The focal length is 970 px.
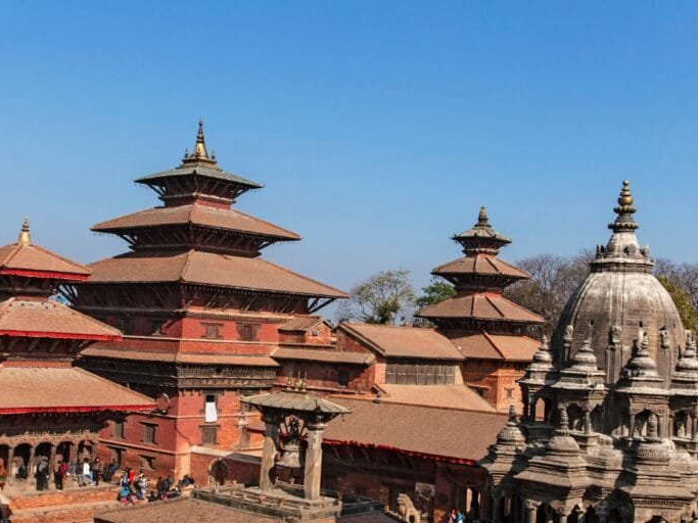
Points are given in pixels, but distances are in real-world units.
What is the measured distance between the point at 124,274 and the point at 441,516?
19.4m

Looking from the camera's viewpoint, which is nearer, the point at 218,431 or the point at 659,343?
the point at 659,343

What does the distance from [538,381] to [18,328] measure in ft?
55.4

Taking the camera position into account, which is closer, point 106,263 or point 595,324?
point 595,324

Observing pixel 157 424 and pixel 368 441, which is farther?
pixel 157 424

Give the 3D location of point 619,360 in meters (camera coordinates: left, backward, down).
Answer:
(-5.59, -20.13, 2.04)

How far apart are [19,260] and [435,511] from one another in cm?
1529

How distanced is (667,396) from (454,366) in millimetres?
24089

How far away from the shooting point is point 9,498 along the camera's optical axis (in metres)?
28.0

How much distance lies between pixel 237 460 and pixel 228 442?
4717 millimetres

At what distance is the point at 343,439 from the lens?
3114cm

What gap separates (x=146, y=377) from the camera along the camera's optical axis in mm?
38964

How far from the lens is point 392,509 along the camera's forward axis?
30.2 m

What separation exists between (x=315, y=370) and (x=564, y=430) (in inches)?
834

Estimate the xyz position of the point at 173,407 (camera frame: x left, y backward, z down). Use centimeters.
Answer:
(680, -3772, 564)

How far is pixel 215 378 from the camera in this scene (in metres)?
39.0

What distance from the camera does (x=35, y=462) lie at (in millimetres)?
29932

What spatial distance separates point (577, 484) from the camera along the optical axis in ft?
61.8

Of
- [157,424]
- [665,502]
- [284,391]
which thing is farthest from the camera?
[157,424]

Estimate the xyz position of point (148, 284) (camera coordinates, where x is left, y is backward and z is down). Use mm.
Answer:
(8216, -39964, 944)

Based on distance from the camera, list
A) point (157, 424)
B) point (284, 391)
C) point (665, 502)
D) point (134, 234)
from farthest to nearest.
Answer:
point (134, 234) → point (157, 424) → point (284, 391) → point (665, 502)

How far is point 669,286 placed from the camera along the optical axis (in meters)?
51.2

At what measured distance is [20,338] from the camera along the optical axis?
3049 cm
